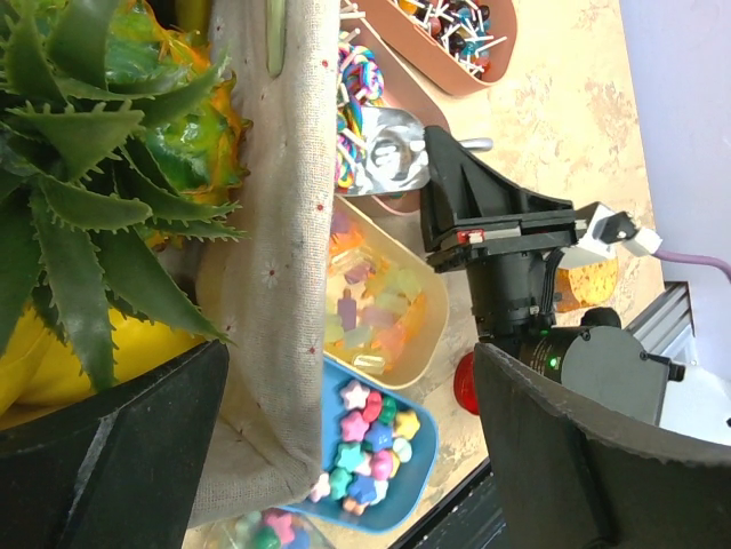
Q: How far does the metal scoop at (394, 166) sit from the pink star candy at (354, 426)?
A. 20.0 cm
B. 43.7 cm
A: A. 20.0 cm
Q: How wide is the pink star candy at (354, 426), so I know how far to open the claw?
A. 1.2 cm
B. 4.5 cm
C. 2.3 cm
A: C. 2.3 cm
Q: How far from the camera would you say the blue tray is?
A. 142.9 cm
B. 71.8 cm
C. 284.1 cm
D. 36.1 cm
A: D. 36.1 cm
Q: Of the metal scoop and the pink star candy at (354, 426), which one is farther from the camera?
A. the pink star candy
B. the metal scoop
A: A. the pink star candy
